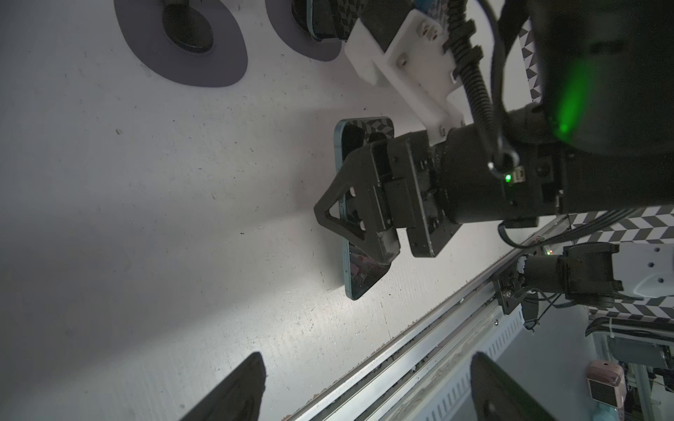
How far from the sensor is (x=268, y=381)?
19.9 cm

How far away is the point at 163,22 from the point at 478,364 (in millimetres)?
290

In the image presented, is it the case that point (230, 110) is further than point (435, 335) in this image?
No

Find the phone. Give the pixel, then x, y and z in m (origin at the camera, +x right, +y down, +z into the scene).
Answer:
[355,271], at (-0.005, 0.035, 0.205)

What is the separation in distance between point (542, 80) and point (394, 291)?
23.5 cm

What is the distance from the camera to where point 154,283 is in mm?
166

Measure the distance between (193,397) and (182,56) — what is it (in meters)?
0.244

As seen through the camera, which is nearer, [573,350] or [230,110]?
[230,110]

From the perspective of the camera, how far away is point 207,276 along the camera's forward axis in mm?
183

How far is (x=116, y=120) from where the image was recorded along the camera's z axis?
6.43 inches

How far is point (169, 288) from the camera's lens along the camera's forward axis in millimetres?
170

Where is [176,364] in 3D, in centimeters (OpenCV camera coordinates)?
(-13.3, 9.0, 16.8)

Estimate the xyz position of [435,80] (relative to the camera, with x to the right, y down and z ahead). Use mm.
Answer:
(44, -82, 139)

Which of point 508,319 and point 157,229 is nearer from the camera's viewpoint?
point 157,229

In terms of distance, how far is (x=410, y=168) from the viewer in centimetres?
12.0

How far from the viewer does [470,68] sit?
116mm

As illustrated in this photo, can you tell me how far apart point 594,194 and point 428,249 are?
0.073m

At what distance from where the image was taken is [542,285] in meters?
0.401
